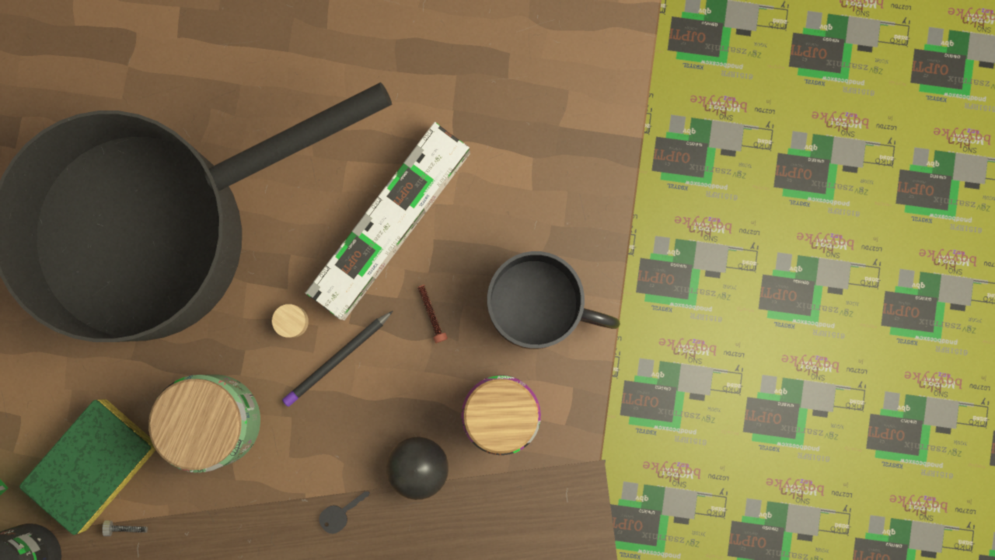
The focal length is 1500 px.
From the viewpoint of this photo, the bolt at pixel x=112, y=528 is one hundred thirty-eight centimetres away.
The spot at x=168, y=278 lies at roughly one hundred forty centimetres from the camera.
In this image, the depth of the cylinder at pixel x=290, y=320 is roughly one hundred thirty-eight centimetres.
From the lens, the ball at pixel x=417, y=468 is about one hundred thirty-three centimetres away.
